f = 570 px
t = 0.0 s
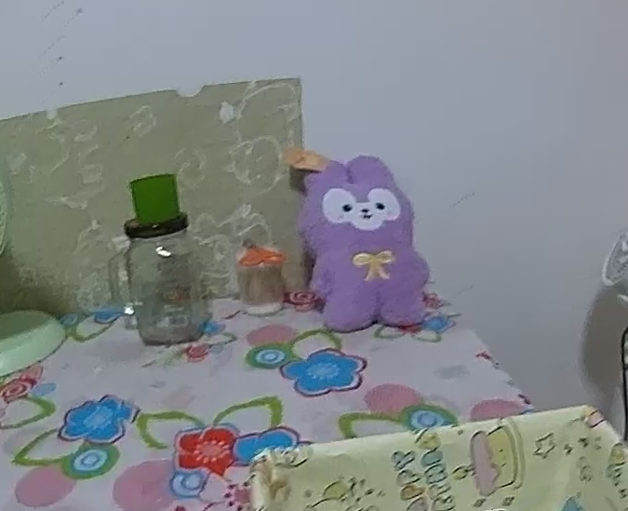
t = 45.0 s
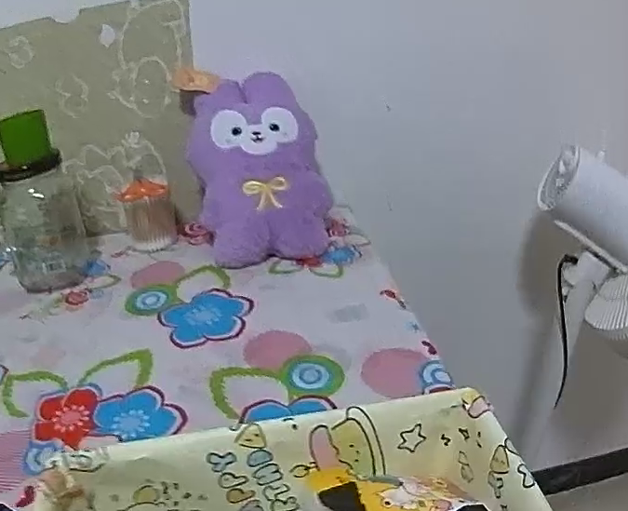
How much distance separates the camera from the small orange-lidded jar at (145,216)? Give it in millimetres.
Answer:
613
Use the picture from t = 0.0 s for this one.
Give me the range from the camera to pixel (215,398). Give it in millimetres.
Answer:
514
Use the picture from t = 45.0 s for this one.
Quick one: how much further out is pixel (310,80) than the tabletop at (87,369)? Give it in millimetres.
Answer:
241
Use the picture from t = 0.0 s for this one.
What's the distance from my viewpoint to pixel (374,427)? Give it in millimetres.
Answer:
457
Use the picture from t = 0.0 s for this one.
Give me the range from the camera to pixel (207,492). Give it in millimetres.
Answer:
382
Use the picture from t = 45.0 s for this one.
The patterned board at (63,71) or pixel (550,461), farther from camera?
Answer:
pixel (550,461)
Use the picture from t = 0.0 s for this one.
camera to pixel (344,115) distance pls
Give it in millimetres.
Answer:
732
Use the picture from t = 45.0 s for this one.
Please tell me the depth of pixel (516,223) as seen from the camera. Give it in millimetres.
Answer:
809
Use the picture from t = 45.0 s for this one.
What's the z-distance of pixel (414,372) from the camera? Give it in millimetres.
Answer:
420
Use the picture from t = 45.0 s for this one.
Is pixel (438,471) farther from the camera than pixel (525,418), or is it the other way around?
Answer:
pixel (525,418)
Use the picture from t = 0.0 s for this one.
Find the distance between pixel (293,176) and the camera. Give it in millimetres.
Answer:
746
